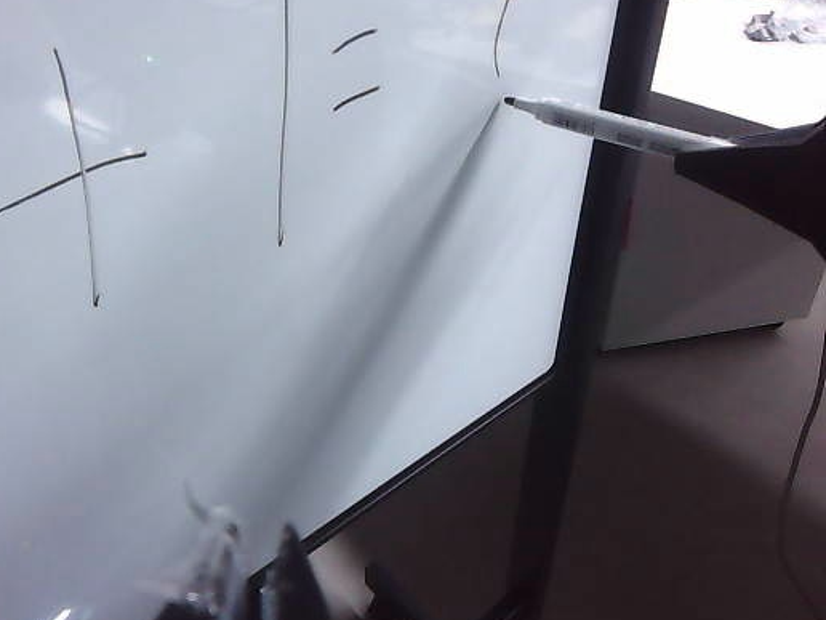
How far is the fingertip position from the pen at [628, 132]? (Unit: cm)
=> 34.9
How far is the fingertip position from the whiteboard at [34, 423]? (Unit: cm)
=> 24.8
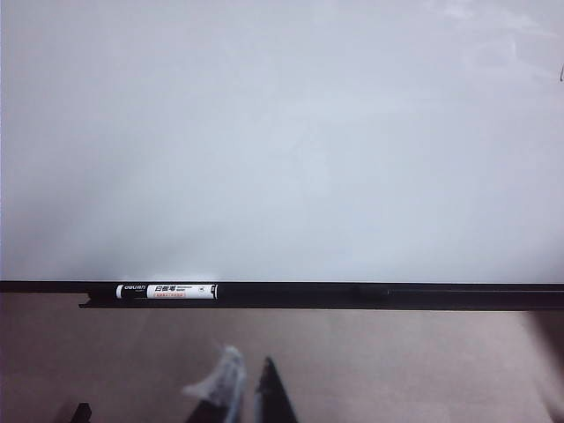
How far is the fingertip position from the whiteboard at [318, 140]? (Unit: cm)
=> 30.0
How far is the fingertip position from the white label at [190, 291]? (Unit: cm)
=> 35.2
